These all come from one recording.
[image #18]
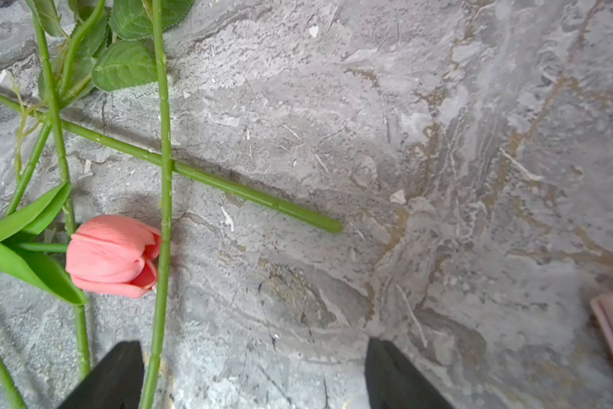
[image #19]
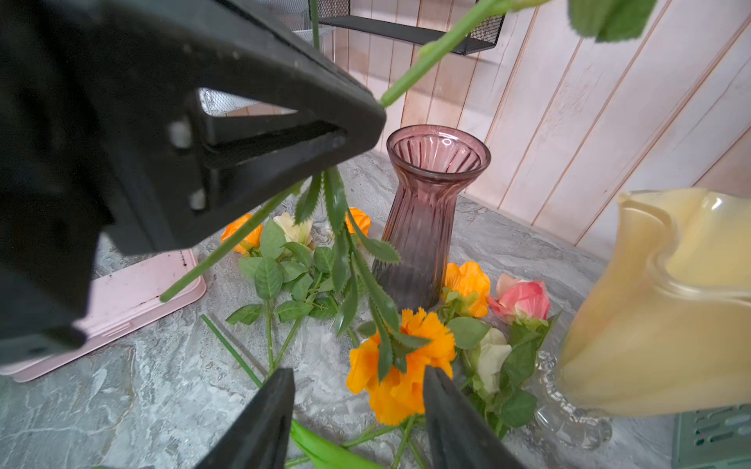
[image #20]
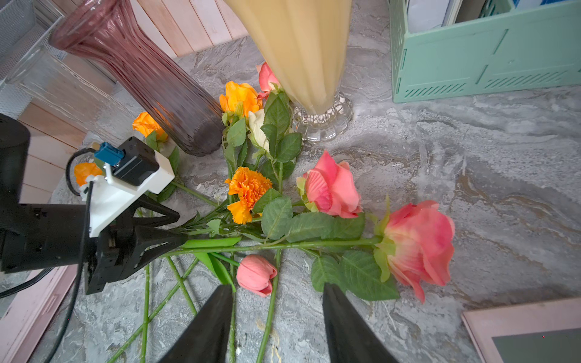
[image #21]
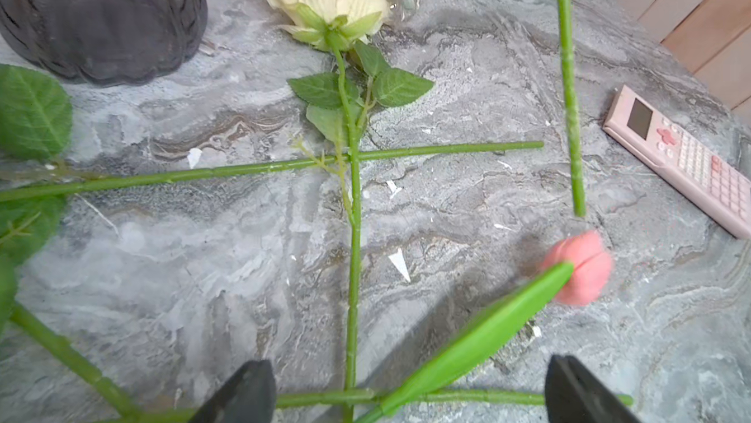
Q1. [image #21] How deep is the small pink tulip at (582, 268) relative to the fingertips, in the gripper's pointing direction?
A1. 10.6 centimeters

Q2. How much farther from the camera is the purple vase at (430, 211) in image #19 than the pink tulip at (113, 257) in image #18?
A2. 11.2 centimeters

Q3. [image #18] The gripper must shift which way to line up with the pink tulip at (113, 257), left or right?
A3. left

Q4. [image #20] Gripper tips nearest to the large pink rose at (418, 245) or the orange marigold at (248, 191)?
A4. the large pink rose

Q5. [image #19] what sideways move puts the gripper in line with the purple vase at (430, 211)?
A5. 7.0 centimeters right

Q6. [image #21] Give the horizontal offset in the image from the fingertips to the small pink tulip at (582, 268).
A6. 10.0 centimeters right

